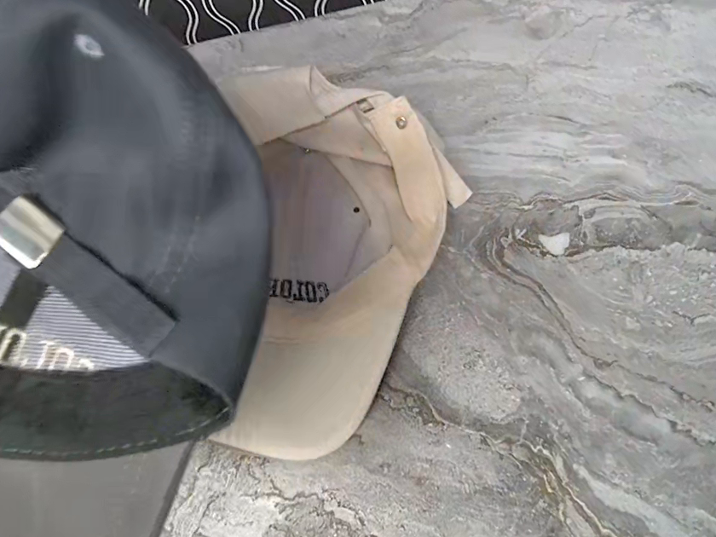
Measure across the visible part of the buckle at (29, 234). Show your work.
Real size ≈ 2.4 cm
Edge pixels: (1, 211), (49, 251)
Size in pixels = sqrt((49 - 1)^2 + (251 - 211)^2) = 62 px
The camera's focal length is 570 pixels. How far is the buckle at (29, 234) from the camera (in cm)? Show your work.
Depth = focal length * real size / size in pixels = 570 * 2.4 / 62 = 22.1 cm
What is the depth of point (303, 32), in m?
0.646
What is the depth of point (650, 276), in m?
0.398
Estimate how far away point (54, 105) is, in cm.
20.6
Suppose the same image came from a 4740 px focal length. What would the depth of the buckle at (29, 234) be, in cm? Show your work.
Depth = focal length * real size / size in pixels = 4740 * 2.4 / 62 = 183.5 cm
